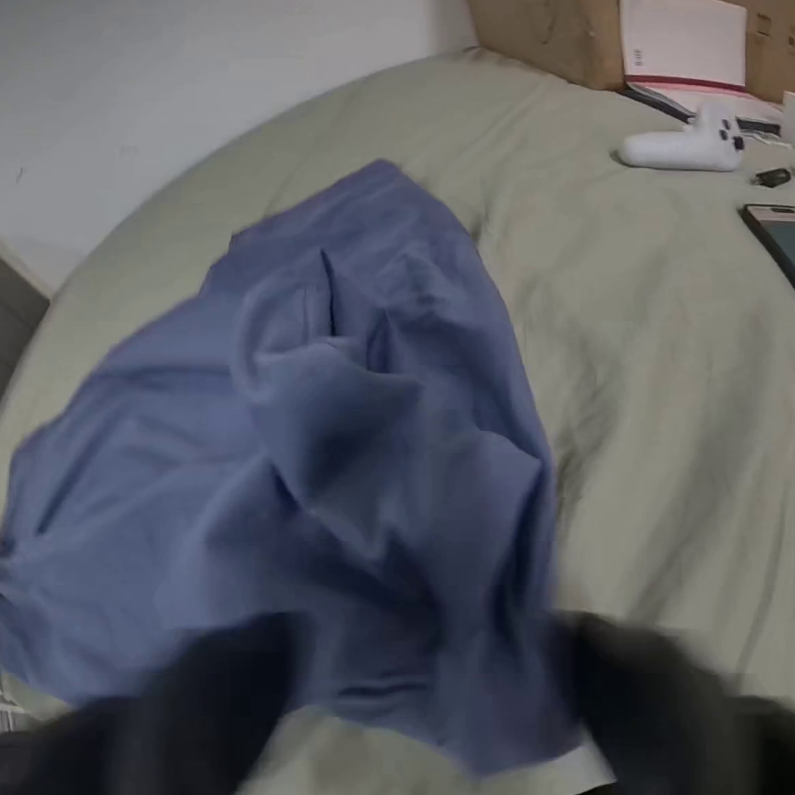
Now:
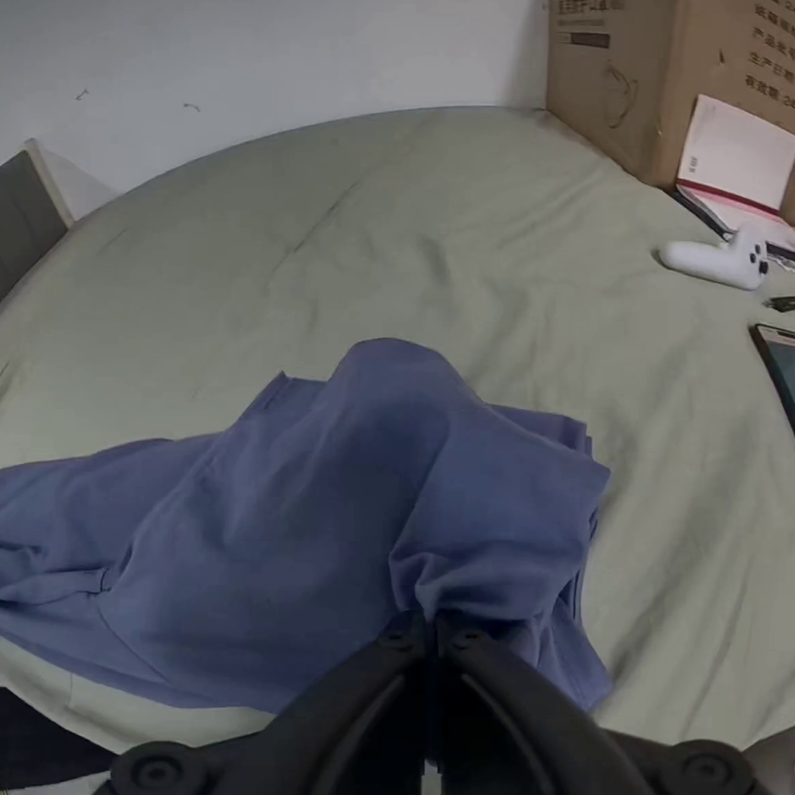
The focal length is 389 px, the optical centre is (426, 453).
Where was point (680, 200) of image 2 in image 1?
[634, 96]
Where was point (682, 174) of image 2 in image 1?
[629, 70]
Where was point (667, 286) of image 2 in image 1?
[634, 186]
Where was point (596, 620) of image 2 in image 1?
[596, 600]
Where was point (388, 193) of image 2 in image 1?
[324, 172]
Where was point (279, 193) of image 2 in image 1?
[224, 206]
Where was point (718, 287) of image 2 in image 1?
[692, 175]
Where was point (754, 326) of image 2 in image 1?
[743, 208]
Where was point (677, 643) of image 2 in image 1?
[703, 608]
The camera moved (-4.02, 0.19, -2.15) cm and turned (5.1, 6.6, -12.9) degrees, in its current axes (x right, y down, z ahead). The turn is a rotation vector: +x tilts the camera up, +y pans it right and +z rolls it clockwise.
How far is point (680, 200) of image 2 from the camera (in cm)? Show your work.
In image 1: (634, 96)
Lens distortion: too large to triangulate
Depth ≈ 38.3 cm
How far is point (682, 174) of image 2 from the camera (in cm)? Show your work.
In image 1: (629, 70)
Lens distortion: too large to triangulate
Depth ≈ 38.1 cm
